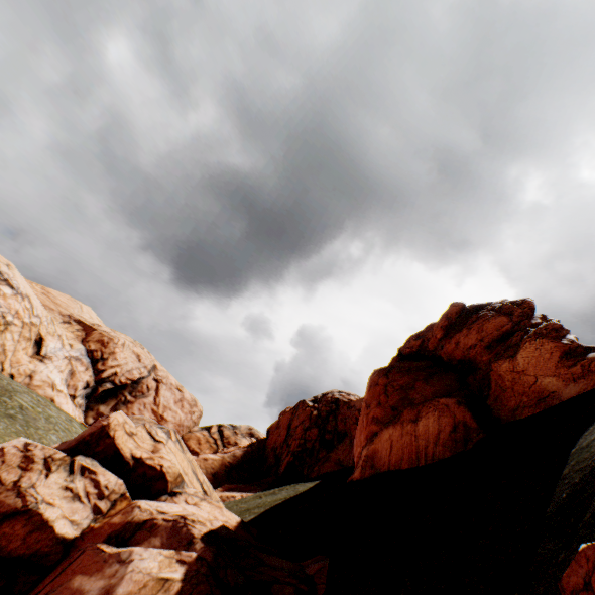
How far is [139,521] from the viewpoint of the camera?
10312 mm

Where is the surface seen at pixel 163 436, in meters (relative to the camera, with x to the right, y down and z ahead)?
(-7.85, 8.16, 18.51)

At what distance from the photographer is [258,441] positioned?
38309 mm

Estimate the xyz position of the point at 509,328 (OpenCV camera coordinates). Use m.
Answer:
(9.68, 1.44, 14.96)

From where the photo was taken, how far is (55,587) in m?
7.86

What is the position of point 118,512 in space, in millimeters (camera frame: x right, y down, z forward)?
(-6602, 7953, 11512)

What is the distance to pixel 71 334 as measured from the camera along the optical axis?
2004 inches

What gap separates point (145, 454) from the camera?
50.9 ft

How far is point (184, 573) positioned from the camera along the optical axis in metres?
7.63

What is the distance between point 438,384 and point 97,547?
50.6ft

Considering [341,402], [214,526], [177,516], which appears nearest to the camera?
[177,516]

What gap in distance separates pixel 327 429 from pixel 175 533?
2620 centimetres

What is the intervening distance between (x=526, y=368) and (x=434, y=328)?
6.08 meters

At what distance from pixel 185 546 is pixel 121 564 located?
1.76 m

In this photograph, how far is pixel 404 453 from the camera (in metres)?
14.7

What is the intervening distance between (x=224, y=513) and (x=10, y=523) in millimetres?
8403

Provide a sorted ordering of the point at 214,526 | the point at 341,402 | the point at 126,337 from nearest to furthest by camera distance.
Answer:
the point at 214,526, the point at 341,402, the point at 126,337

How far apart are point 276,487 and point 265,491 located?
3.14 ft

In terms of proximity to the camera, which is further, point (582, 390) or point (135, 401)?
point (135, 401)

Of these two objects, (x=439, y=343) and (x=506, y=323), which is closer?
(x=506, y=323)

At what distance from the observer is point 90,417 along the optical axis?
50.2 meters

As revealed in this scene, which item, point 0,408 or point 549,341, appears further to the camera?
point 0,408

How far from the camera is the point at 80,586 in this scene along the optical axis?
7.44 metres
